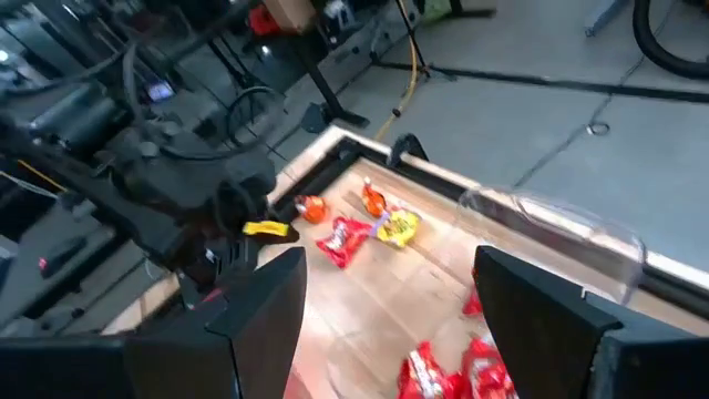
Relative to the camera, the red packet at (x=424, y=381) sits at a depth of 335 millimetres.
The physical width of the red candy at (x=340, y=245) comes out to 71 millimetres.
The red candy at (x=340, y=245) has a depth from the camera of 571 millimetres.
